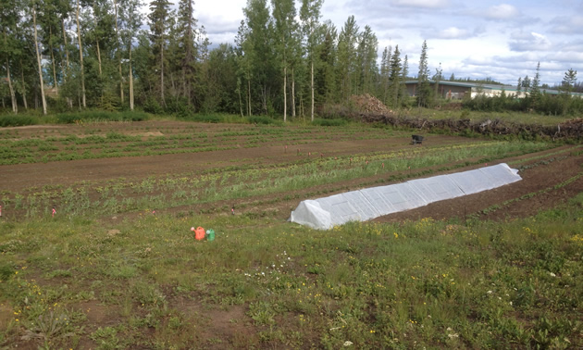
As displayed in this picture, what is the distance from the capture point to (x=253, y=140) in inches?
1111

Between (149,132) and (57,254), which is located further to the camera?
(149,132)

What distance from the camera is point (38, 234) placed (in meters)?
8.29

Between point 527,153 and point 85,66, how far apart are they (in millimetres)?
36737

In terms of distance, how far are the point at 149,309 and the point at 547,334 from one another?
5.00 m

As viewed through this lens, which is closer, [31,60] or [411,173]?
[411,173]

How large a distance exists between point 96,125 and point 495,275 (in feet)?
97.5

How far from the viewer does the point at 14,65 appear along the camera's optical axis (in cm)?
3497

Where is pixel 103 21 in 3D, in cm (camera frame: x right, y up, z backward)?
(-1736, 1412, -3531)

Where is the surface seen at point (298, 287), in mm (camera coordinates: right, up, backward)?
(107, -1739, -5922)

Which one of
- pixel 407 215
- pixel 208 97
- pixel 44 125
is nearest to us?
pixel 407 215

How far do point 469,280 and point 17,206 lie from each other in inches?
481

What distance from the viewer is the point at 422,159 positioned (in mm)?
20219

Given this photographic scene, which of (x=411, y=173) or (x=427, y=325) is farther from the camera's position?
(x=411, y=173)

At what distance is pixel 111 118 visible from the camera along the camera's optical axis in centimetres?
3075

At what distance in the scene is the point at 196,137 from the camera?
28031 millimetres

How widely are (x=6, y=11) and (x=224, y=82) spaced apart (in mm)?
21790

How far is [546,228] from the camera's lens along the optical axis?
27.2ft

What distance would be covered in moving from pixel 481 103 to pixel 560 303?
59338 millimetres

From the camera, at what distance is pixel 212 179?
16266 mm

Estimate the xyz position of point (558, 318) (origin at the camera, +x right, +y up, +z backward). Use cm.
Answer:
(336, -180, -482)

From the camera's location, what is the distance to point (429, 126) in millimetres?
38188

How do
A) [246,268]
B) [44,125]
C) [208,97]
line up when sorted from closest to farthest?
1. [246,268]
2. [44,125]
3. [208,97]
